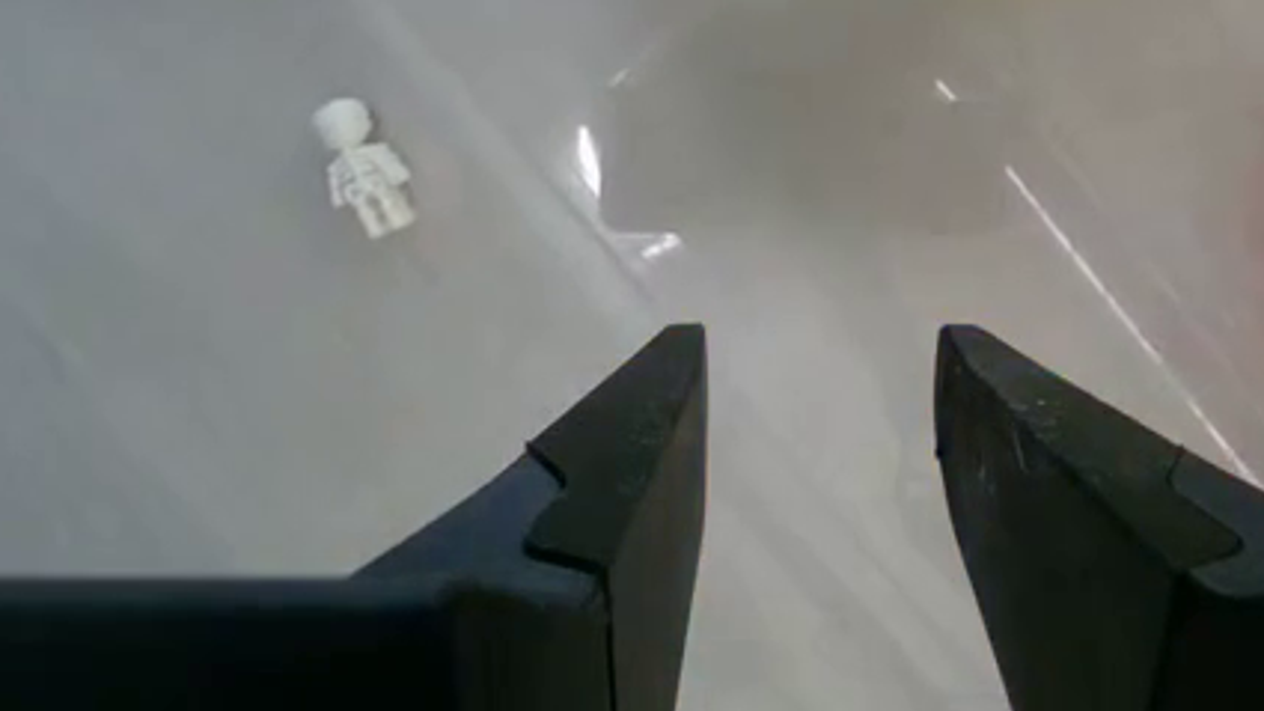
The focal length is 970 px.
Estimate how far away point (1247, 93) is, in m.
0.234
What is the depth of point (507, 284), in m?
0.247
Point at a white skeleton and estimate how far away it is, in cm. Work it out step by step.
Position in the image: (373, 177)
Endpoints: (350, 99), (381, 235)
Apparent span = sqrt((381 - 350)^2 + (235 - 99)^2) = 139 px
Physical span: about 3.4 cm
Distance from the camera = focal length * physical span / apparent span = 970 * 3.4 / 139 = 23.7 cm
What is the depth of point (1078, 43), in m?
0.234
